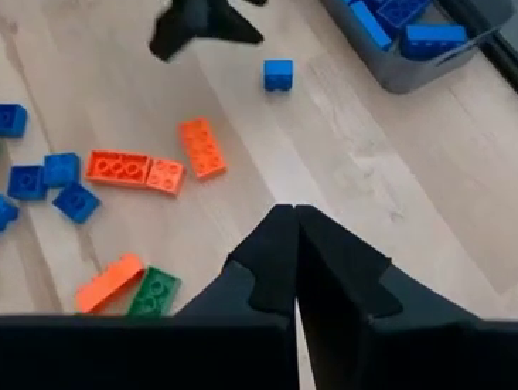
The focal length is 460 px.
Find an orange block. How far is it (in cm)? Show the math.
Position in the image: (121, 274)
Edge pixels: (78, 308), (141, 259)
Size in pixels = √((141 − 78)² + (308 − 259)²) = 80 px
True size ≈ 6.9 cm
Distance = focal length × true size ÷ size in pixels = 460 × 6.9 ÷ 80 = 39.7 cm
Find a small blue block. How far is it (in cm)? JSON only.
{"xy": [77, 202], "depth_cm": 46.4}
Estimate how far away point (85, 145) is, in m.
0.509
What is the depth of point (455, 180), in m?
0.480
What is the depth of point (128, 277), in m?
0.424
